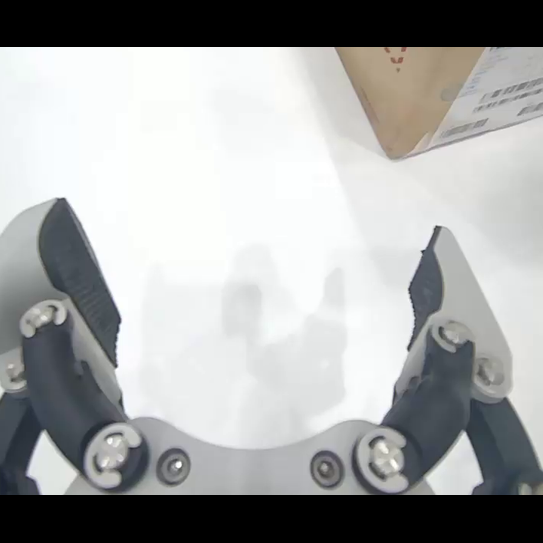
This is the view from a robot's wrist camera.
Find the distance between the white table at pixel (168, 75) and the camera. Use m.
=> 0.280
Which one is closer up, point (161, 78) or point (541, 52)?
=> point (541, 52)
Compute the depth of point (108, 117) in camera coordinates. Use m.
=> 0.275
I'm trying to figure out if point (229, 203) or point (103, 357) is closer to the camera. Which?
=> point (103, 357)
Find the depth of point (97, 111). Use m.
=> 0.278
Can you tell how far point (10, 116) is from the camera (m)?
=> 0.284
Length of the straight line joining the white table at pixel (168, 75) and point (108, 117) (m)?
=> 0.062
